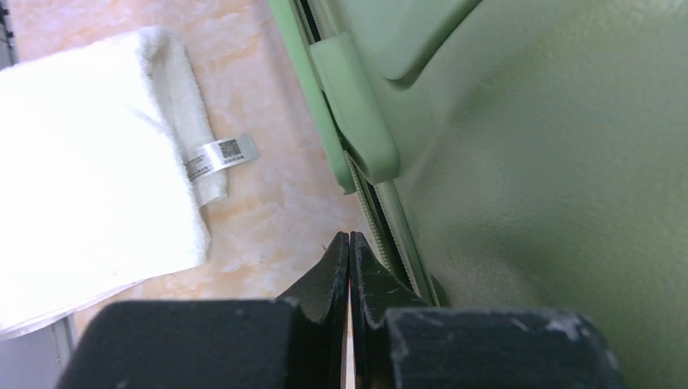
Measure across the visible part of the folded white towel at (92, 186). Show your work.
Real span ≈ 19.8 cm
Opposite edges: (53, 55), (123, 290)
Apparent span = √((123 - 53)² + (290 - 55)²) = 245 px
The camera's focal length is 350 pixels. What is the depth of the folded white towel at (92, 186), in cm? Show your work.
Distance from the camera = focal length × real span / apparent span = 350 × 19.8 / 245 = 28.3 cm
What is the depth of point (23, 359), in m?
0.28
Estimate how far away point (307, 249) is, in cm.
28.4
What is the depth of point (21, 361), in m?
0.28
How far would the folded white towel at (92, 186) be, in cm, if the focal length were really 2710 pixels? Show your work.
Distance from the camera = focal length × real span / apparent span = 2710 × 19.8 / 245 = 219.0 cm
